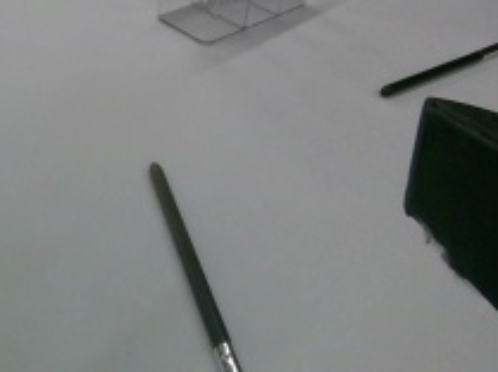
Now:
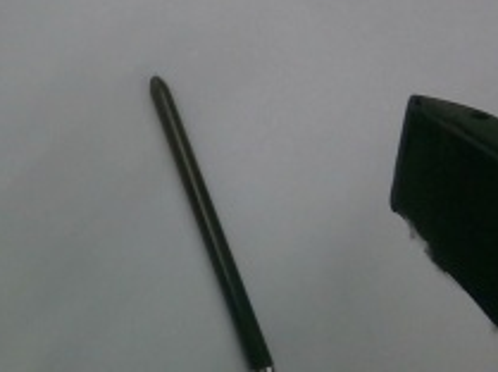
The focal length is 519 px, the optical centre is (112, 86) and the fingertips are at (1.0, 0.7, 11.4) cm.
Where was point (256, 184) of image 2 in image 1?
[226, 235]
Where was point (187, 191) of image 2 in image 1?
[171, 234]
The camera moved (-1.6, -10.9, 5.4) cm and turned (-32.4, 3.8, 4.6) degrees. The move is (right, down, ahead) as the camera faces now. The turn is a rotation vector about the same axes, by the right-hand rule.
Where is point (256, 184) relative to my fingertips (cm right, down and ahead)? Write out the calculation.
Match in image 1: (226, 235)
Lens distortion: small
Corrected for the turn = (226, 235) rotated by (32.4, -3.8, -4.6) degrees = (190, -75)
Shift in y = -75 - 184 = -259 px
Pixels from centre = -75 - 86 = -161 px
Depth = (focal length · move down - pixels from centre · move ahead) / shift = (519 · (-10.9) - (-161) · 5.4) / (-259) = (-5657.1 - (-869.4)) / (-259) = -4787.7 / (-259) = 18.5 cm
Right of the camera = (x - centre x) · depth / focal length = (256 - 112) · 18.5 / 519 = 5.1 cm
Down from the camera = (y - centre y) · depth / focal length = (184 - 86) · 18.5 / 519 = 3.5 cm
From the fingertips = (right, down, depth) - fingertips = (5.1, 3.5, 18.5) - (1.0, 0.7, 11.4) = (4.1, 2.8, 7.1) cm
Between the fingers? no
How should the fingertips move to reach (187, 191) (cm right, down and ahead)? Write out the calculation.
Match in image 1: (171, 234)
Lens distortion: small
Corrected for the turn = (171, 234) rotated by (32.4, -3.8, -4.6) degrees = (135, -71)
Shift in y = -71 - 191 = -262 px
Pixels from centre = -71 - 86 = -157 px
Depth = (focal length · move down - pixels from centre · move ahead) / shift = (519 · (-10.9) - (-157) · 5.4) / (-262) = (-5657.1 - (-847.8)) / (-262) = -4809.3 / (-262) = 18.4 cm
Right of the camera = (x - centre x) · depth / focal length = (187 - 112) · 18.4 / 519 = 2.7 cm
Down from the camera = (y - centre y) · depth / focal length = (191 - 86) · 18.4 / 519 = 3.7 cm
From the fingertips = (right, down, depth) - fingertips = (2.7, 3.7, 18.4) - (1.0, 0.7, 11.4) = (1.7, 3.0, 7.0) cm
Between the fingers? no
